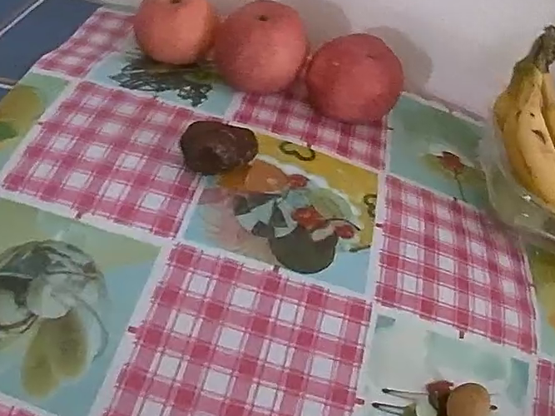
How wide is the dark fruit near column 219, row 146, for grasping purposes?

3.5 cm or so.

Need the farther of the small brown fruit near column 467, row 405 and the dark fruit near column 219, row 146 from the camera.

The dark fruit, by depth.

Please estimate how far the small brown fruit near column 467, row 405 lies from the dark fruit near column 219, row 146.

About 21.0 cm apart.

